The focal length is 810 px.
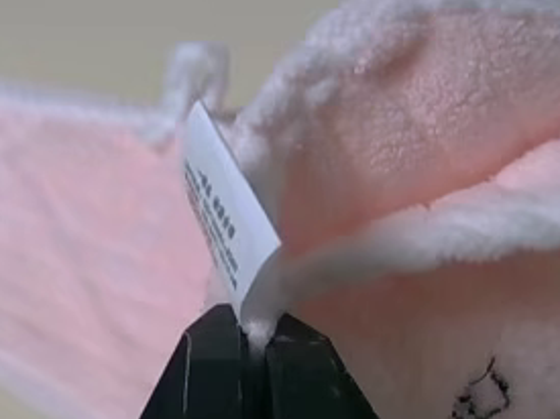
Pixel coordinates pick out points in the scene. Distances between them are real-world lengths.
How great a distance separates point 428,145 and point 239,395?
0.251ft

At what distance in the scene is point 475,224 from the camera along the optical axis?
0.132 metres

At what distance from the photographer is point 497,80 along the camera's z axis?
0.157 metres

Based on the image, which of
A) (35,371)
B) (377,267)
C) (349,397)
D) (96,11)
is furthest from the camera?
(96,11)

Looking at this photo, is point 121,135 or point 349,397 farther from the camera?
point 121,135

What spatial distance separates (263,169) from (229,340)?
38 millimetres

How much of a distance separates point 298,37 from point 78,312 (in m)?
0.134

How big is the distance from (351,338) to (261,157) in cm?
3.6

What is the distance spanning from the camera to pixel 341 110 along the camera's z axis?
15.3 centimetres

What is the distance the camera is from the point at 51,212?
0.298m

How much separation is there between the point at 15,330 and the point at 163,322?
6.1 cm

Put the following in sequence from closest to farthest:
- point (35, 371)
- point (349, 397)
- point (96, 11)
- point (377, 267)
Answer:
point (349, 397) → point (377, 267) → point (35, 371) → point (96, 11)

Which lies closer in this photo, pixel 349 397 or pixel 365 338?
pixel 349 397

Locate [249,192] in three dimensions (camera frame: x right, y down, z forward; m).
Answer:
(-0.005, -0.003, 0.122)

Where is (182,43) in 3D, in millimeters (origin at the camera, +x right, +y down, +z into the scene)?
(-42, -70, 342)

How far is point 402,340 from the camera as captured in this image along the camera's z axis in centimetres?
14.8

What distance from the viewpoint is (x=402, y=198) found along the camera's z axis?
15.5cm

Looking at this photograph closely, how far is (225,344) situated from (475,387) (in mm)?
62

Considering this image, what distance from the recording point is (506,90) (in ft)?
0.515

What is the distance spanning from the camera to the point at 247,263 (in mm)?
116

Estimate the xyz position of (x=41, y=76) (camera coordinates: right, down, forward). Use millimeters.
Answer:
(-114, -64, 377)

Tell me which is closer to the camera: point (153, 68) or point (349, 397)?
point (349, 397)

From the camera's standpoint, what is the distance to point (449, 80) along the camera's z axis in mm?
158
